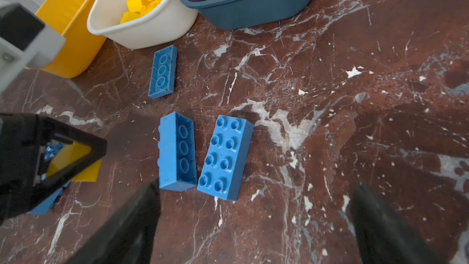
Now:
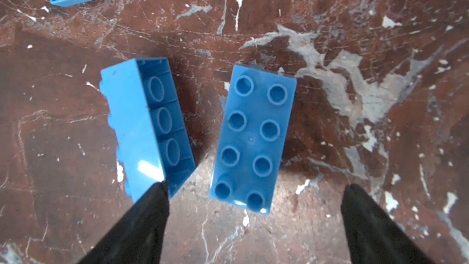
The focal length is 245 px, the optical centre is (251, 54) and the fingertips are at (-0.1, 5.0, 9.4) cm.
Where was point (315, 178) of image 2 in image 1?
[262, 189]
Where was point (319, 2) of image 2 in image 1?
[267, 85]
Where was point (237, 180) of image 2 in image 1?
[211, 173]
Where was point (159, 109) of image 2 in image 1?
[181, 141]
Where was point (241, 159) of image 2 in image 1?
[214, 161]
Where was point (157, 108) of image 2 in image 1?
[180, 140]
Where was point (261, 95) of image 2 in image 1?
[228, 125]
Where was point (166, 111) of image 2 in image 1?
[185, 143]
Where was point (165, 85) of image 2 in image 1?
[188, 131]
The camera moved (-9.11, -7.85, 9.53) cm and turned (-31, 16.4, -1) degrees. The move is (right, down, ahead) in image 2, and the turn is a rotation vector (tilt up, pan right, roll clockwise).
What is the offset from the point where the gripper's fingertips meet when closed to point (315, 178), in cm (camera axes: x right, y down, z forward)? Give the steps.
Match in image 1: (262, 189)
Lens distortion: small
With the camera's turn undone = (262, 189) rotated by (31, -16.4, 1) degrees = (191, 45)
Disparity in y = 45 - 178 = -133 px
Pixels from centre = 45 - 54 = -9 px
Depth = (focal length * move down - pixels from centre * move ahead) / disparity = (245 * (-7.85) - (-9) * 9.53) / (-133) = (-1923.25 - (-85.77)) / (-133) = -1837.48 / (-133) = 13.8 cm
Right of the camera: about 3.6 cm
Down from the camera: about 6.5 cm
Offset = (right, down, depth) - fingertips = (3.6, 6.5, 13.8) - (-0.1, 5.0, 9.4) = (3.7, 1.5, 4.4) cm
Would closing now pinch that exact spot? no
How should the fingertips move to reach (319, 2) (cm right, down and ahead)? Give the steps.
Match in image 1: (267, 85)
Lens distortion: small
With the camera's turn undone = (267, 85) rotated by (31, -16.4, 1) degrees = (193, -56)
Disparity in x = 193 - 319 = -126 px
Pixels from centre = 193 - 251 = -58 px
Depth = (focal length * move right - pixels from centre * move ahead) / disparity = (245 * (-9.11) - (-58) * 9.53) / (-126) = (-2231.95 - (-552.74)) / (-126) = -1679.21 / (-126) = 13.3 cm
Right of the camera = (x - centre x) * depth / focal length = (319 - 251) * 13.3 / 245 = 3.7 cm
Down from the camera = (y - centre y) * depth / focal length = (2 - 54) * 13.3 / 245 = -2.8 cm
Offset = (right, down, depth) - fingertips = (3.7, -2.8, 13.3) - (-0.1, 5.0, 9.4) = (3.8, -7.8, 3.9) cm
Would closing now pinch that exact spot? no
